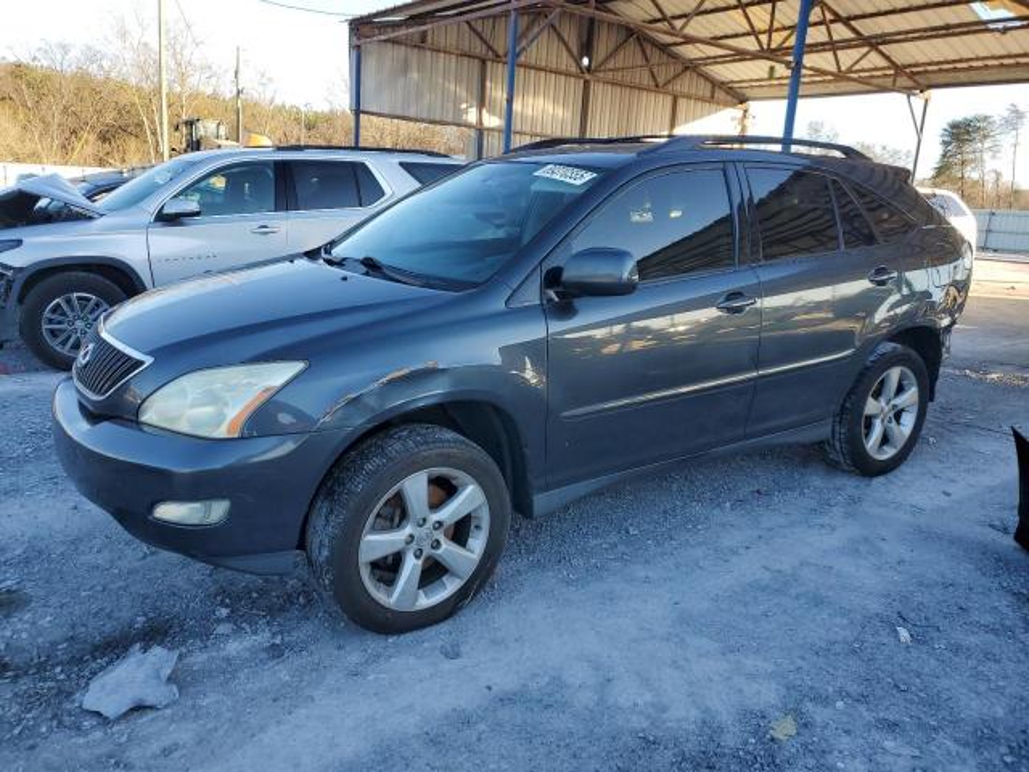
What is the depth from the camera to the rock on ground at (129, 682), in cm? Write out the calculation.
Edge pixels: (83, 693), (174, 670)
True span across the line of sight ≈ 29.5 cm
Span in the image = √((174 - 83)² + (693 - 670)²) = 94 px
Focal length ≈ 790 px
Distance = focal length · true span / span in the image = 790 · 29.5 / 94 = 247.9 cm
